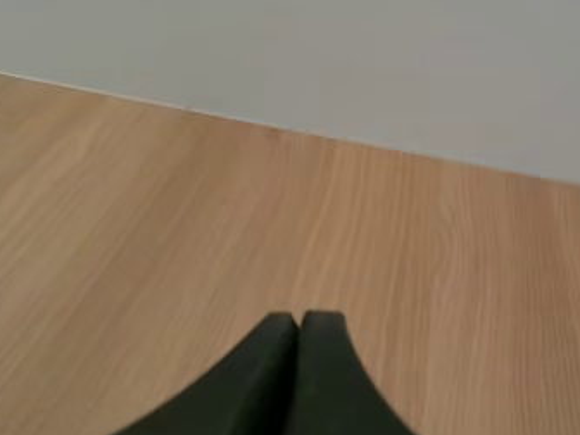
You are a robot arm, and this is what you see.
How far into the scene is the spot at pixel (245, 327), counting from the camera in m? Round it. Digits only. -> 0.36
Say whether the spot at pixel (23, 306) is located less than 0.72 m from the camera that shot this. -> yes
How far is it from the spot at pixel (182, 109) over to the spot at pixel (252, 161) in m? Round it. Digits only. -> 0.09
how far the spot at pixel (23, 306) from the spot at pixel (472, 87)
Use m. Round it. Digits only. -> 0.31
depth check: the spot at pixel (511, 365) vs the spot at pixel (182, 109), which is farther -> spot at pixel (182, 109)
